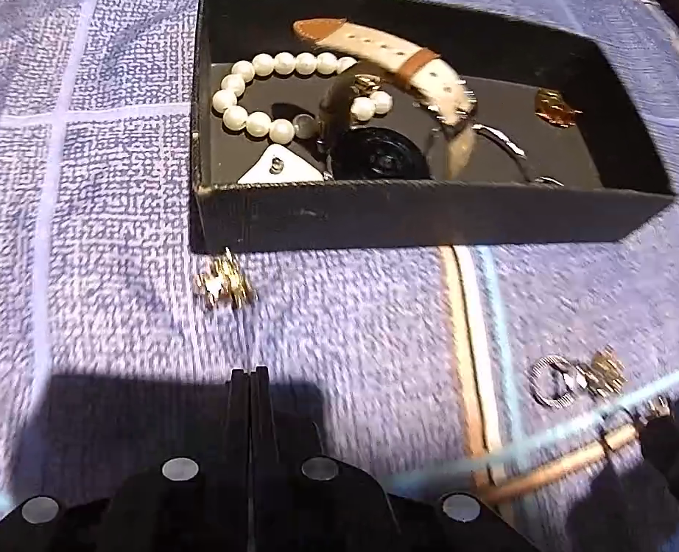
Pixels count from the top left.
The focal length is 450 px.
Operator: Point to a black box, then give the depth in cm.
Robot: column 429, row 210, 14.3 centimetres
Operator: please estimate depth for the spot at pixel column 359, row 387
Robot: 14.5 centimetres
Operator: Do you have the small gold ornament in sight? (Y/N)
Robot: Y
Operator: Locate the tan watch strap with one point.
Robot: column 400, row 63
Operator: what is distance of the spot at pixel column 406, row 133 to the camera
Robot: 18.8 centimetres
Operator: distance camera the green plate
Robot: I can't see the green plate here.
